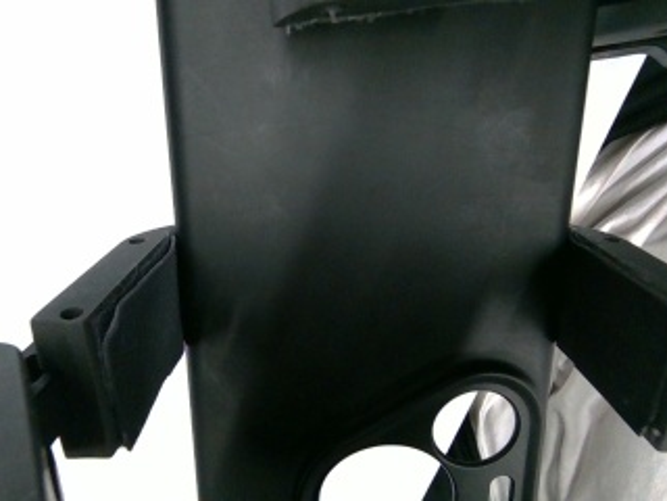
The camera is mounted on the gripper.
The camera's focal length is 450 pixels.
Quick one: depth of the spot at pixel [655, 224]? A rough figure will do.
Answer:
Approximately 10 inches.
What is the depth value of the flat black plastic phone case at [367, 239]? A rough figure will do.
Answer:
Approximately 3 inches.
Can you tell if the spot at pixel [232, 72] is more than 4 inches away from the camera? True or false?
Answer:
False.
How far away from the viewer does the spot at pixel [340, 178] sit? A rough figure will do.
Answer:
Approximately 3 inches.
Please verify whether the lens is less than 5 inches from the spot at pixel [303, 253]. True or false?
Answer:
True.
